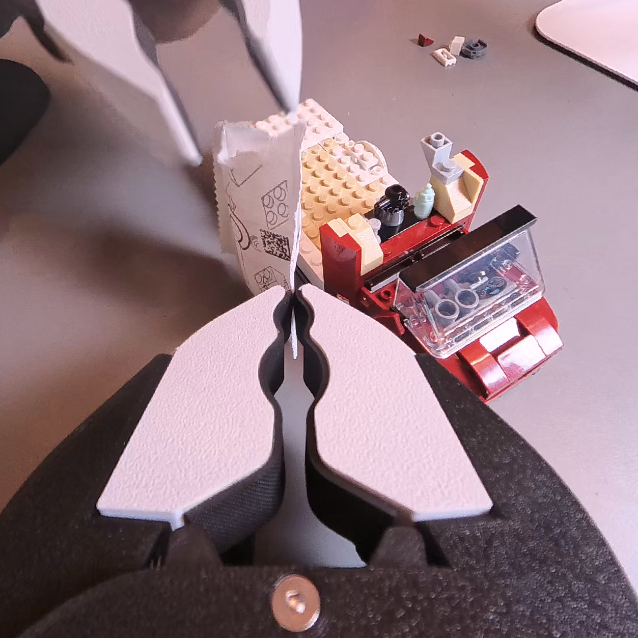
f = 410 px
### Estimate how far from the lens the surface at (569, 535) is. Round it. Tell me briefly.
It's about 6 cm away.

### If you measured from the camera, would the surface at (562, 439) or the surface at (303, 152) be closer? Tell me briefly.
The surface at (562, 439) is nearer the lens.

### Compared with the surface at (346, 179), is the surface at (472, 27) closer to the camera?
nope

### Where along the depth axis is the surface at (265, 302), counting from the camera? Round it. Tell me briefly.
Looks like 11 cm.

### Tell me the distance from the viewpoint to the surface at (350, 520). Round it. Tell me briefly.
Approximately 7 cm.

